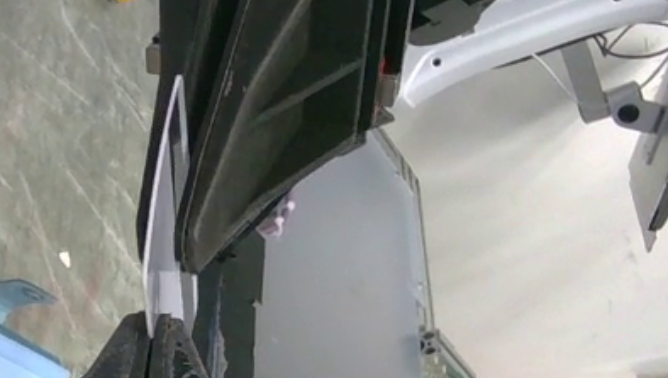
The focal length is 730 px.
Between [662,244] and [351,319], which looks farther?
[662,244]

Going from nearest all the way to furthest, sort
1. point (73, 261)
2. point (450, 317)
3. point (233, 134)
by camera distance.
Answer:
point (233, 134), point (73, 261), point (450, 317)

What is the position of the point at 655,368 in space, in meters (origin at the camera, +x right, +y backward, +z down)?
(0.939, -2.371, 0.543)

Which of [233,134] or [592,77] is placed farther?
[592,77]

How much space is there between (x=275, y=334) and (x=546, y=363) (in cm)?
188.8

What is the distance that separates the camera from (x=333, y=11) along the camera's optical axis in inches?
7.89

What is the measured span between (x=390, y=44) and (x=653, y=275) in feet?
5.907

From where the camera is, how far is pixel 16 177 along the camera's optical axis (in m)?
0.385

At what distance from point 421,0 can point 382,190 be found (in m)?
0.684

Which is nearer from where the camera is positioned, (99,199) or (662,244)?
(99,199)

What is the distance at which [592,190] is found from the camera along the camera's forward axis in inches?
59.92

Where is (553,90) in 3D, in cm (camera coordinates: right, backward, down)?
(33.3, -125.0, -15.1)

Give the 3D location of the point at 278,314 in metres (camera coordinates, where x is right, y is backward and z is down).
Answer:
(-0.048, -0.622, 0.107)

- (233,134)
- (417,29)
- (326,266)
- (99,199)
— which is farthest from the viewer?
(326,266)

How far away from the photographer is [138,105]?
523 millimetres

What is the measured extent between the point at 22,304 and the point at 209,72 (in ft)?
0.743

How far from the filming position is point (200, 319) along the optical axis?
50.3 centimetres

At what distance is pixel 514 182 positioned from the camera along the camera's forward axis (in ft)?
4.849

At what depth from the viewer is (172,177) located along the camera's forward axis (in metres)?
0.159

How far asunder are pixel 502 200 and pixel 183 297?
141.1cm

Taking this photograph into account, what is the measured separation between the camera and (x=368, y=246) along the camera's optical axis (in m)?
0.886

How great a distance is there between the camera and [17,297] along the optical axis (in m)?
0.329

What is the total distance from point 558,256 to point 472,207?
323 millimetres
